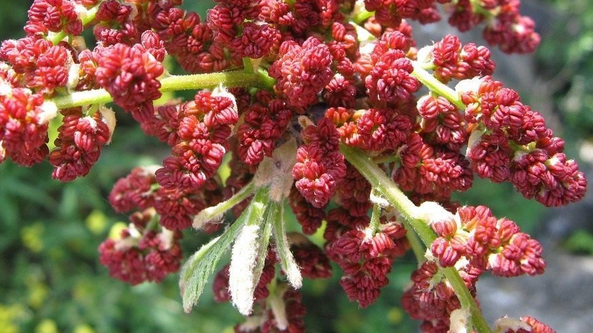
Q: What's the z-distance of the green leaf at (207, 263) from the camera, in millimetres?
A: ~124 mm
Q: What's the z-distance of the green stem at (173, 84) from the camera, in millimetres?
A: ~116 mm
Q: What's the z-distance of the fuzzy leaf at (250, 255) from the camera, in millimetres?
A: ~118 mm
Q: What's the z-distance of the spot at pixel (364, 244) from the camera, in millimetres?
A: ~121 mm
Q: What's the z-distance of the spot at pixel (428, 164) from the camera, in millimetres?
A: ~120 mm
Q: What's the z-distance of the spot at pixel (43, 99) from the camera, in millimetres?
A: ~111 mm
Q: Find the distance between the spot at pixel (39, 71) and the camera. In millimetres, please.
A: ~111 mm
Q: What's the straight distance from the fuzzy leaf at (250, 255) over to the green leaf at (207, 263), in millimetres?
A: ~8 mm
